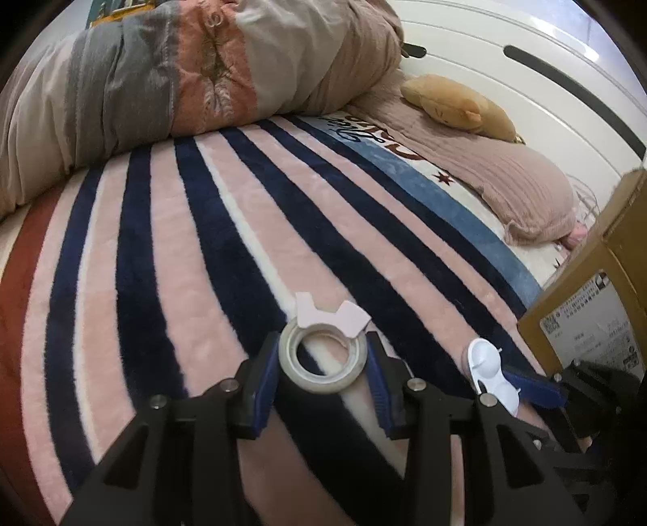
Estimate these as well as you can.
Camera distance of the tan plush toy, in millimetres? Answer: 289 millimetres
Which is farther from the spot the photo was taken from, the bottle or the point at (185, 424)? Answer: not in the image
